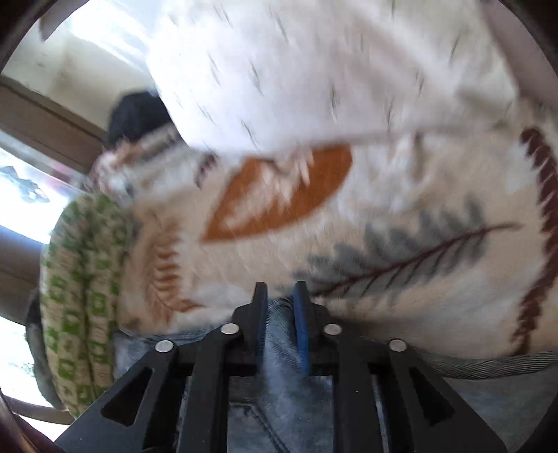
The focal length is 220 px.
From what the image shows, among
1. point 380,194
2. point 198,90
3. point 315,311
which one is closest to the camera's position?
point 315,311

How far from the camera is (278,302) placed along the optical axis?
13.8cm

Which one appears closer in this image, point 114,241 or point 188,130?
point 188,130

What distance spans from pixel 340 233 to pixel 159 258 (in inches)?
9.50

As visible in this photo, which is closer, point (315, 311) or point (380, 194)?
point (315, 311)

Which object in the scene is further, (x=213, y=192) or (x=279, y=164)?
(x=213, y=192)

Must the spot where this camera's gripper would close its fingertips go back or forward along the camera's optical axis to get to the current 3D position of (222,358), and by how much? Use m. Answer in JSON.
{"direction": "back", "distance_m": 0.065}

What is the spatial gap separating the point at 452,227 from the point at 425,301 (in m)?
0.056

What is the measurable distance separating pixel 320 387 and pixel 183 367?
9.8 cm

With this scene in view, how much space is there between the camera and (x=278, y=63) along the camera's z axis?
12.3cm

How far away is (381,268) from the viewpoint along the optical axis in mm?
131

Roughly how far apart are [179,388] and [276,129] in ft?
0.632

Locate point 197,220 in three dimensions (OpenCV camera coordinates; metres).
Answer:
(-0.096, -0.014, 0.244)

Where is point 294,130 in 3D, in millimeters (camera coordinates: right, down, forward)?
(14, -88, 171)

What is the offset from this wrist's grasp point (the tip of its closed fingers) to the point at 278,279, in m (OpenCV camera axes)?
(0.000, 0.001, 0.040)

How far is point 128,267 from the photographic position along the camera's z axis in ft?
1.037

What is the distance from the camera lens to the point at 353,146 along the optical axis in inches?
6.68

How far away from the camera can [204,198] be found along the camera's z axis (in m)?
0.250

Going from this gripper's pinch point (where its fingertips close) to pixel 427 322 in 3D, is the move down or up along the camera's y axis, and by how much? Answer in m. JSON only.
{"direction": "down", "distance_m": 0.018}

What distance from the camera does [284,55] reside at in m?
0.116

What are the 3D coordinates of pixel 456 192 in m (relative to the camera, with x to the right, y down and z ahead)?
(0.133, -0.029, 0.116)

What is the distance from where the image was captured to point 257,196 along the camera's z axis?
210 millimetres

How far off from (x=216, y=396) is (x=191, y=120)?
0.257m

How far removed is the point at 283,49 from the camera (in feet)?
0.368

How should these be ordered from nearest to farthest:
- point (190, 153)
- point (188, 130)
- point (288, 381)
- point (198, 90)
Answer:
point (288, 381)
point (198, 90)
point (188, 130)
point (190, 153)

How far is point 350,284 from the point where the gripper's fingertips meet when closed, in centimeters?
4.9

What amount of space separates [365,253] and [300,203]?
0.072 meters
